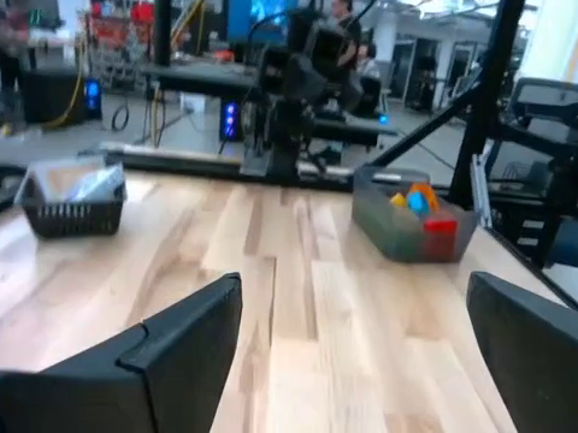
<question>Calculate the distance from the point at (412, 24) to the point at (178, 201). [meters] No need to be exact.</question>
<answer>Approximately 4.3 m</answer>
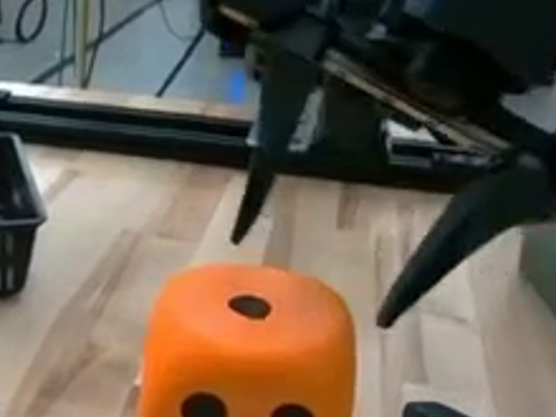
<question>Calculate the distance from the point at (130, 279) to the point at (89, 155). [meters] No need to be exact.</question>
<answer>Approximately 0.2 m</answer>
